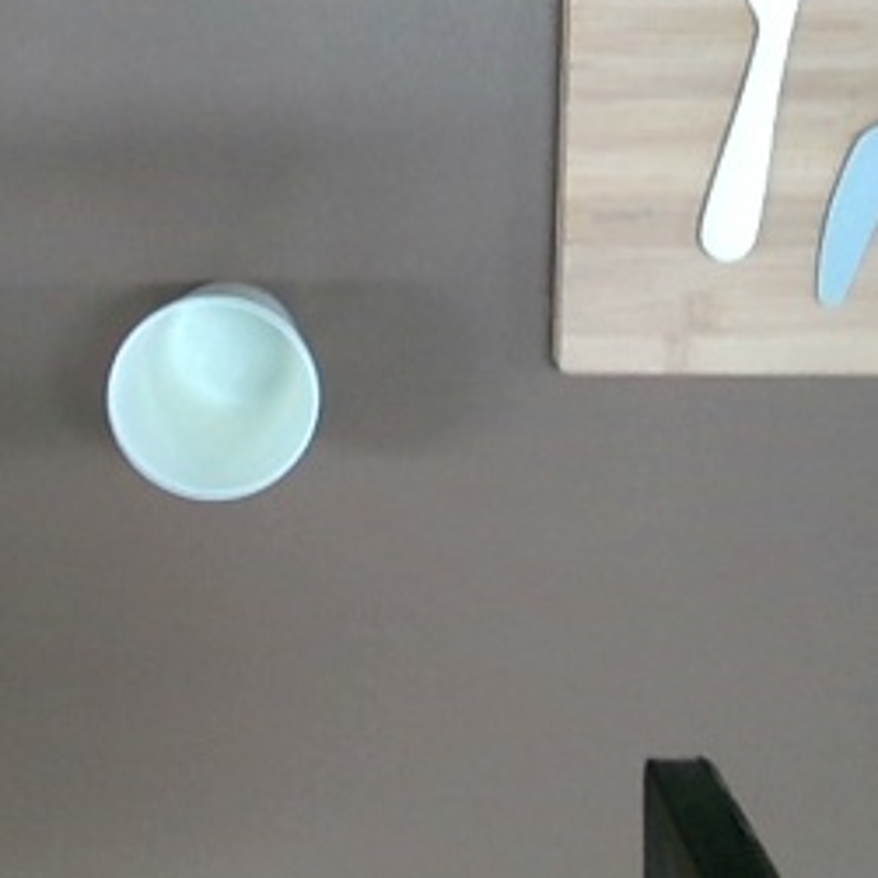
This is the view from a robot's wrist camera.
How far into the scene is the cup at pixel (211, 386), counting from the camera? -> ~56.2 centimetres
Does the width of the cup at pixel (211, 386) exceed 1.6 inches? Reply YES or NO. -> YES
